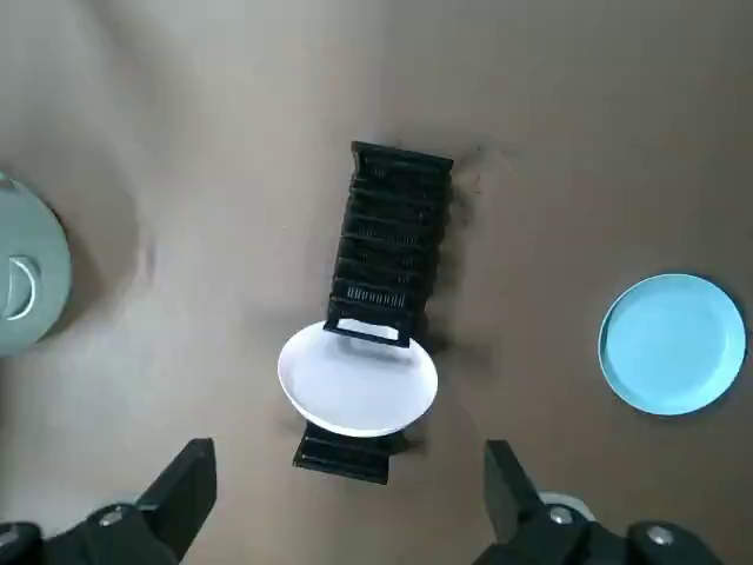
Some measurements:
Should you shift left or right to be lined up with the black dish rack located at 394,234? Answer in JSON.

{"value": "right"}

What's the forward offset of the black dish rack located at 394,234 from the fingertips along the tool axis in centimetres? Answer in JSON.

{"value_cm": 43}

How far do you have to raise or lower the gripper, in its own frame, to point straight at the black dish rack located at 394,234 in centimetres? Answer in JSON. Positive means down.

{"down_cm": -7}

